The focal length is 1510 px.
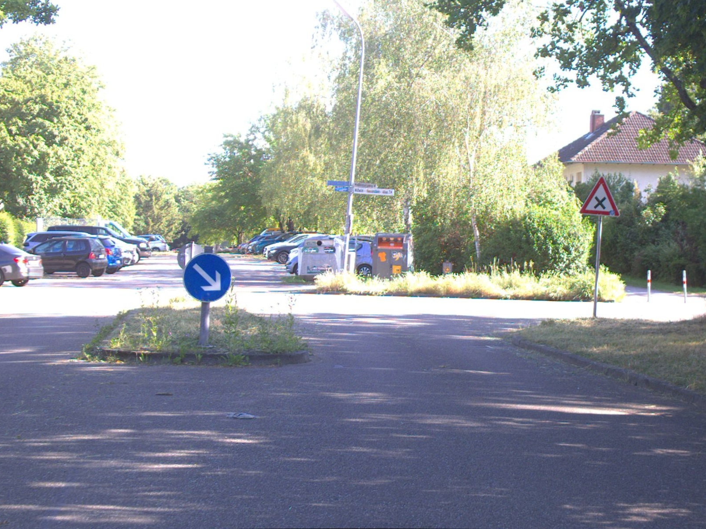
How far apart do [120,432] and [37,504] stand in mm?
2958

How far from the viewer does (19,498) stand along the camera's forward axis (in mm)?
8825

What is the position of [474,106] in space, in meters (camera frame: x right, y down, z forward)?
(4.03, -5.23, 50.40)

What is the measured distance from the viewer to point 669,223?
6231 cm

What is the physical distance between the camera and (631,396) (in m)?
16.1

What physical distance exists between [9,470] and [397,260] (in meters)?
41.4

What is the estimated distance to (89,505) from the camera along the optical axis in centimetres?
861

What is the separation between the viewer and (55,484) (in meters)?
9.27

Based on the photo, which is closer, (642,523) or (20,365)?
(642,523)

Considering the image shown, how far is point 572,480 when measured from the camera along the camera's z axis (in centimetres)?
1002

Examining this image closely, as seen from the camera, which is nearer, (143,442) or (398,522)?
(398,522)

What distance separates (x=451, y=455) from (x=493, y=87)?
40057 millimetres

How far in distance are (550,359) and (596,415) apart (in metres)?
6.86

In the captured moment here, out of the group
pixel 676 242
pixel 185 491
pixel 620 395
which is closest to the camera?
pixel 185 491

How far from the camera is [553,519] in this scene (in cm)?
861

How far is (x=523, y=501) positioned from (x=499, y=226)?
44249mm

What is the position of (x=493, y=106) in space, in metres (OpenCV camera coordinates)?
(4.63, -5.18, 49.90)

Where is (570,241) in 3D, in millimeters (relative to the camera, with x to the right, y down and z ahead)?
(7244, -763, 50342)

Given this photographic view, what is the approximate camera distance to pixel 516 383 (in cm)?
1698

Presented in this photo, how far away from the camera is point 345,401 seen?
46.9 ft

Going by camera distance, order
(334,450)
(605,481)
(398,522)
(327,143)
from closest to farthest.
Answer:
(398,522), (605,481), (334,450), (327,143)

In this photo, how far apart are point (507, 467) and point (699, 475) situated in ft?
4.33

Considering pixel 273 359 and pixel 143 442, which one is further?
pixel 273 359
